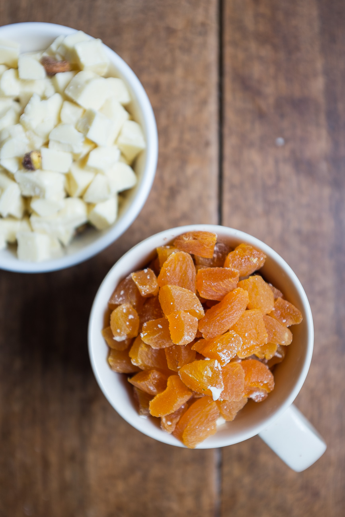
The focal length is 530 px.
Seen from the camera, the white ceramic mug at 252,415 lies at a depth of 8 inches.
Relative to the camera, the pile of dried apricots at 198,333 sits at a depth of 8 inches.
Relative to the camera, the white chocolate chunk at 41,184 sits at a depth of 9 inches.
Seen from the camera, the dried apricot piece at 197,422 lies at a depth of 8 inches.
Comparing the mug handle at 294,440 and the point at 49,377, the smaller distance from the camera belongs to the mug handle at 294,440.
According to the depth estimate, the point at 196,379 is 7 inches from the camera.
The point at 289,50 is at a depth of 11 inches.
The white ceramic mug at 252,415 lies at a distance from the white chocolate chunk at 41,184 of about 5 inches.
